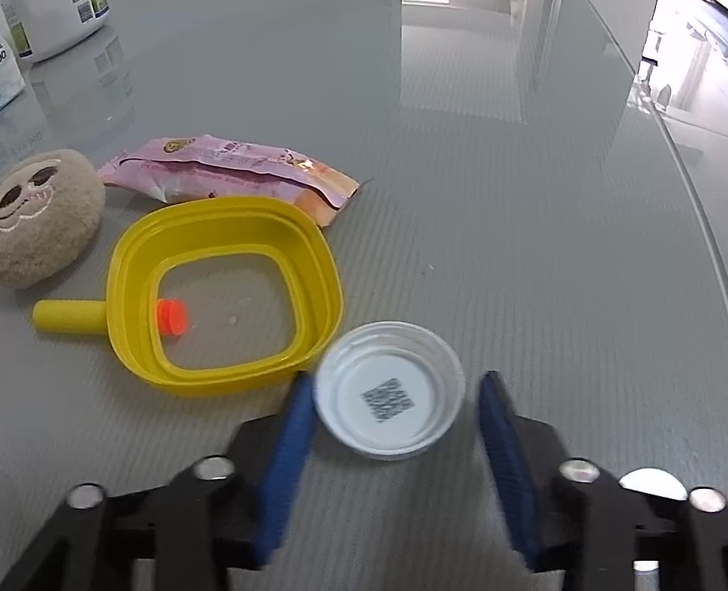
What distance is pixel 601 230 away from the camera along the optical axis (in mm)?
165

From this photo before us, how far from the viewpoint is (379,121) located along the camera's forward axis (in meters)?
0.218

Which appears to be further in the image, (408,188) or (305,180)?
(408,188)

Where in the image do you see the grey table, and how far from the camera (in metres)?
[537, 226], 0.168 metres

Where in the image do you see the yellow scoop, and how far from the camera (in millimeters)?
(219, 290), 158 millimeters

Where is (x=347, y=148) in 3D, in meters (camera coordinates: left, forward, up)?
(0.008, 0.205, 0.070)

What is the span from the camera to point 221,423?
128 mm

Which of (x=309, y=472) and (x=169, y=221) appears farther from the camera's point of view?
(x=169, y=221)

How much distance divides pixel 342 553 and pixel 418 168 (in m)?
0.157

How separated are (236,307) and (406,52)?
0.730 feet

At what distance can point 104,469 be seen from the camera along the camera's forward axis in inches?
4.67

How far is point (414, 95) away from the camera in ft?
0.765

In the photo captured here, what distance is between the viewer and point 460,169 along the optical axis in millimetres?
191

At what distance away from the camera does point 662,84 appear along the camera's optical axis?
174.2cm

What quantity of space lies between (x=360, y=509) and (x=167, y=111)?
0.258 metres

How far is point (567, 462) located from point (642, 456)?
5.7cm

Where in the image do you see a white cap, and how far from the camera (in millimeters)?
[391, 397], 124 millimeters

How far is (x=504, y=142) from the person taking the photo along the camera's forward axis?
0.202 metres

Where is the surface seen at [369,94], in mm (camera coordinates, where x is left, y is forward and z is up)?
(-2, 237, 116)
